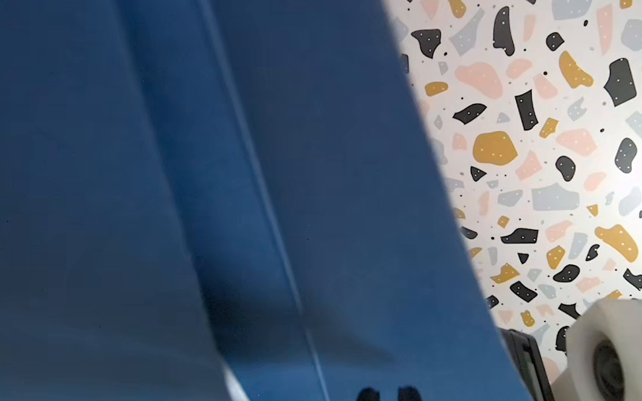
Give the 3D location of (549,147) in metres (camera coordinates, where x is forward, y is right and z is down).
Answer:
(0.514, 0.335, -0.071)

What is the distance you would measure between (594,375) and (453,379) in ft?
0.144

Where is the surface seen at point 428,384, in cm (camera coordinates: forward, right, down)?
(13.0, 3.8, 5.9)

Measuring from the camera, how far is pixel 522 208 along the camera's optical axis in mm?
563

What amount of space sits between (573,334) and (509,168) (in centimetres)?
49.3

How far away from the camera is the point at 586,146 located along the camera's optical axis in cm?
49.2

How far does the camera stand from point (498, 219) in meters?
0.586

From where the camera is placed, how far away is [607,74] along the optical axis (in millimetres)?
449

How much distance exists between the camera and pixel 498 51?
0.495 metres

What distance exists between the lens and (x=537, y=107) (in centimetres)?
50.0

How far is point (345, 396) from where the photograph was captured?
0.135 metres

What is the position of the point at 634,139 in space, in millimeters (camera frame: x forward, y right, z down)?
(463, 433, -78)

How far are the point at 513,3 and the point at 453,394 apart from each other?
500 mm

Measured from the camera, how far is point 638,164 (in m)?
0.471

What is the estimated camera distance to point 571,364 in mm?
112

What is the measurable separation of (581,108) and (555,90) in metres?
0.043
